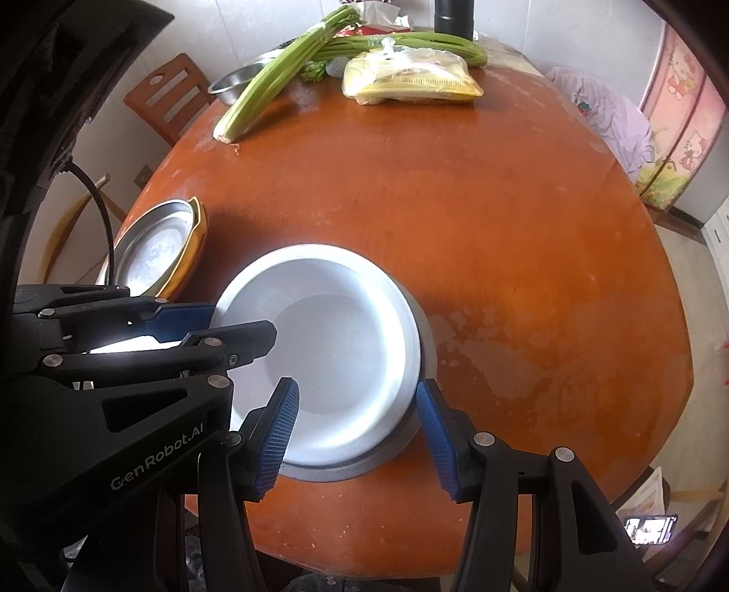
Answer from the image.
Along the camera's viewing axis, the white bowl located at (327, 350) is 6.0 inches out.
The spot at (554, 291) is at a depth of 8.2 inches.
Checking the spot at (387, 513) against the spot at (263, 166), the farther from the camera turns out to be the spot at (263, 166).
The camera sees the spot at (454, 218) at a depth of 9.7 inches.
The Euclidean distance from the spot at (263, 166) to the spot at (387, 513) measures 15.4 inches.
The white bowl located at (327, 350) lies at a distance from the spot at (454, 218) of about 7.1 inches.
